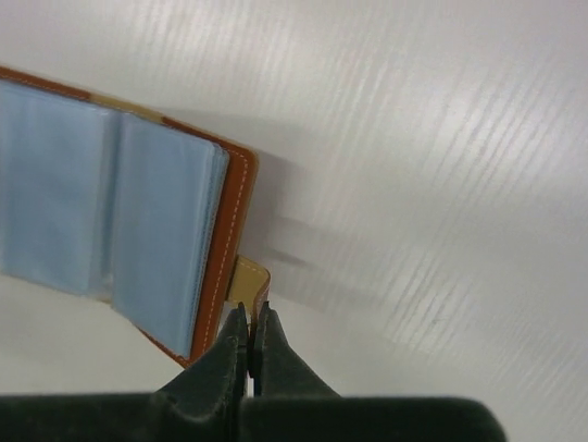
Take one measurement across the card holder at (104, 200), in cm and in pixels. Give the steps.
Actual size ≈ 9.8 cm
Edge pixels: (75, 293), (149, 109)
Size in the image = √((149 − 75)² + (293 − 109)²) = 198 px
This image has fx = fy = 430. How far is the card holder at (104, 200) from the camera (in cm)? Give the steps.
Distance from the camera = focal length × actual size / size in the image = 430 × 9.8 / 198 = 21.3 cm
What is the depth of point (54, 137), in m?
0.192
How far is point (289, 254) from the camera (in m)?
0.204
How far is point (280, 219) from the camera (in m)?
0.199
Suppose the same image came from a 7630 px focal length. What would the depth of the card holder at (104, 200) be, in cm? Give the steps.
Distance from the camera = focal length × actual size / size in the image = 7630 × 9.8 / 198 = 377.6 cm
